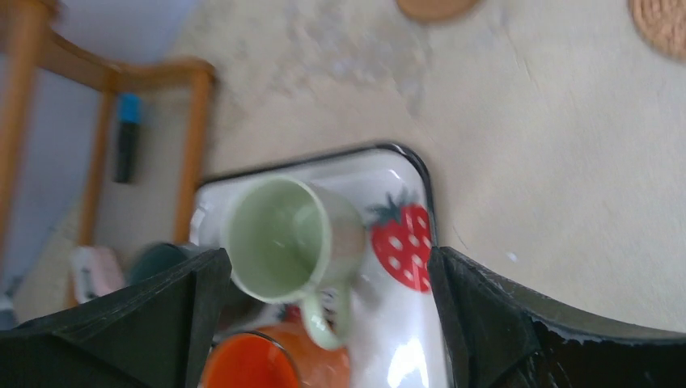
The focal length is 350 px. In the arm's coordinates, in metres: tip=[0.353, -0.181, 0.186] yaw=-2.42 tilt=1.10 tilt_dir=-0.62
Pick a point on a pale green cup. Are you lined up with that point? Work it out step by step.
Pale green cup: pixel (294, 234)
Where the gripper would land if lowered straight down: (413, 265)
Error right in the image ≈ -0.105 m
Error up in the image ≈ 0.029 m
Image right, in the arm's axes = (cos(yaw), sin(yaw)) = (cos(-2.42), sin(-2.42)) = (-0.751, -0.661)
Image up, in the arm's axes = (-sin(yaw), cos(yaw)) = (0.661, -0.751)
Move = error right × image right + error up × image up = -0.105 × (-0.751, -0.661) + 0.029 × (0.661, -0.751) = (0.098, 0.048) m
New position = tip + move = (0.353, -0.181) + (0.098, 0.048) = (0.451, -0.133) m
Distance to move = √(0.098² + 0.048²) = 0.109 m
Lined up (within 0.02 m)? 0.109 ≥ 0.02, so no
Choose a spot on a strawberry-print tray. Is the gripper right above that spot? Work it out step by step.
Strawberry-print tray: pixel (377, 174)
Where the gripper would land if lowered straight down: (413, 265)
Error right in the image ≈ -0.028 m
Error up in the image ≈ 0.079 m
Image right, in the arm's axes = (cos(yaw), sin(yaw)) = (cos(-2.42), sin(-2.42)) = (-0.751, -0.661)
Image up, in the arm's axes = (-sin(yaw), cos(yaw)) = (0.661, -0.751)
Move = error right × image right + error up × image up = -0.028 × (-0.751, -0.661) + 0.079 × (0.661, -0.751) = (0.073, -0.041) m
New position = tip + move = (0.353, -0.181) + (0.073, -0.041) = (0.426, -0.222) m
Distance to move = √(0.073² + (-0.041)²) = 0.084 m
Lined up (within 0.02 m)? 0.084 ≥ 0.02, so no
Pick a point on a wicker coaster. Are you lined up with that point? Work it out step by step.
Wicker coaster: pixel (654, 28)
Where the gripper would land if lowered straight down: (413, 265)
Error right in the image ≈ 0.181 m
Error up in the image ≈ 0.165 m
Image right, in the arm's axes = (cos(yaw), sin(yaw)) = (cos(-2.42), sin(-2.42)) = (-0.751, -0.661)
Image up, in the arm's axes = (-sin(yaw), cos(yaw)) = (0.661, -0.751)
Move = error right × image right + error up × image up = 0.181 × (-0.751, -0.661) + 0.165 × (0.661, -0.751) = (-0.027, -0.244) m
New position = tip + move = (0.353, -0.181) + (-0.027, -0.244) = (0.326, -0.425) m
Distance to move = √((-0.027)² + (-0.244)²) = 0.245 m
Lined up (within 0.02 m)? 0.245 ≥ 0.02, so no
